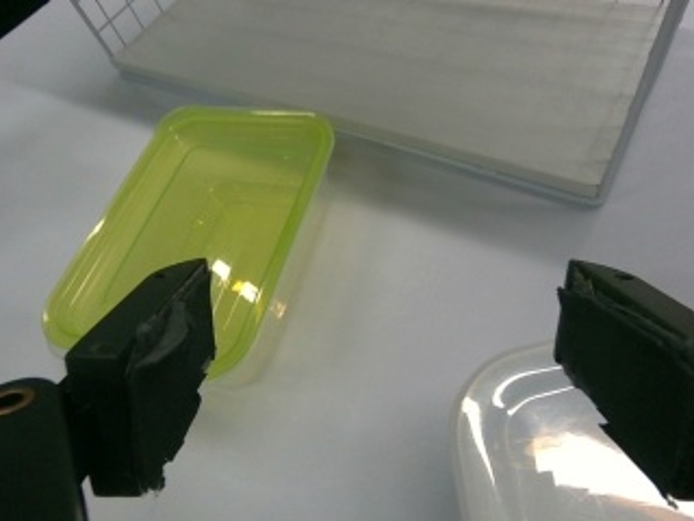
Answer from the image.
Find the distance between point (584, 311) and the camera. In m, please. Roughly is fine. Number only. 0.09
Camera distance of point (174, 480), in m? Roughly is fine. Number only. 0.22
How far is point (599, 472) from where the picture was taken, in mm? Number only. 184
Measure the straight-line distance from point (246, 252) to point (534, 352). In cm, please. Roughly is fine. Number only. 15
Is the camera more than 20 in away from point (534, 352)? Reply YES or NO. NO
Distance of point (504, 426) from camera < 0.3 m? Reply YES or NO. YES
